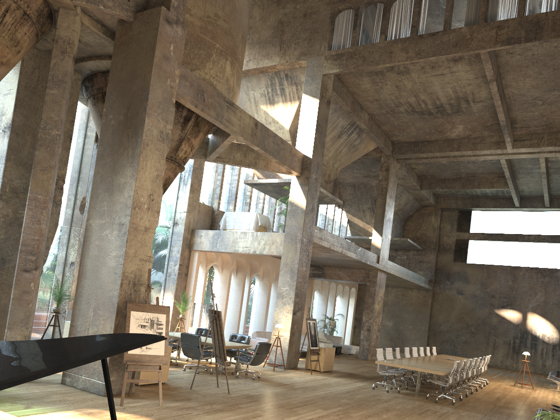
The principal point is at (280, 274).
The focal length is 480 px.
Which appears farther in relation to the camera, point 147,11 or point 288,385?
point 288,385

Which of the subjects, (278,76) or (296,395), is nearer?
(296,395)

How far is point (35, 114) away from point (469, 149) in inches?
615

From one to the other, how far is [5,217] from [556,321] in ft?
83.4

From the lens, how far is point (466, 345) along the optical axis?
27107 mm

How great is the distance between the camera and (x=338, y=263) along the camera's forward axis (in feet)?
65.9

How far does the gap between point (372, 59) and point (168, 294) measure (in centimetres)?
971

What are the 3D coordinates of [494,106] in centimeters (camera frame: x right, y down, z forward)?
(723, -568, 1618)

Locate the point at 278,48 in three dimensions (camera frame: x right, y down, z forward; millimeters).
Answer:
(-43, -7182, 15270)

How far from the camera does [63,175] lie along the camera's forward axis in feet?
34.7

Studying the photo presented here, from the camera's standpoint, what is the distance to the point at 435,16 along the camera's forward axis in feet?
61.0

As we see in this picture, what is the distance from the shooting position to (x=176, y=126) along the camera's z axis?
11013 millimetres

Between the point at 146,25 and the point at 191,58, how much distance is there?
2.21m

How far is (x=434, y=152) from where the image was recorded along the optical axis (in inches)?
777

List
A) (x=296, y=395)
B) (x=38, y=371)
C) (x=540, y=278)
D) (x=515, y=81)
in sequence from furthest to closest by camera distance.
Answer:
1. (x=540, y=278)
2. (x=515, y=81)
3. (x=296, y=395)
4. (x=38, y=371)

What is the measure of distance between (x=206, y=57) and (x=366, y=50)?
5397 millimetres

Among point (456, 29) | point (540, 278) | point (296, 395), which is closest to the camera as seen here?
point (296, 395)

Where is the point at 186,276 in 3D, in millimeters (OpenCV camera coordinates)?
(-3244, 50, 16624)

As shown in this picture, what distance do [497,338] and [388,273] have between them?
9.43m

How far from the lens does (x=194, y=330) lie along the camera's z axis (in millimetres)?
15590

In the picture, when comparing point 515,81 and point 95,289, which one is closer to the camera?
point 95,289

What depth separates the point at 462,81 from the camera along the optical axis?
14.8 metres

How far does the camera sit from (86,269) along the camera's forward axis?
26.8 ft
